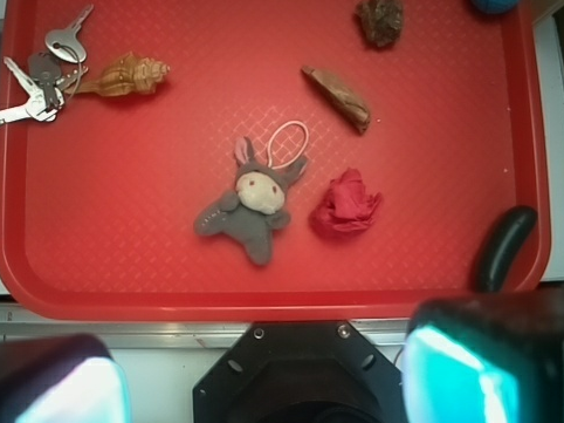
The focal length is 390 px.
Question: what is distance between the tray at 146,275 and point 48,259
Answer: 7.9 centimeters

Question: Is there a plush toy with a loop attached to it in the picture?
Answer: Yes, there is.

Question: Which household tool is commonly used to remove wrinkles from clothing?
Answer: An iron.

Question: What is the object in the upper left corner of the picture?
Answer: A bunch of keys.

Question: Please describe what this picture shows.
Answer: The picture shows a red tray holding a small grey stuffed animal, a crumpled piece of red material, a set of keys, a shell, a dark curved object and a few other small items, with parts of a gripper visible at the bottom.

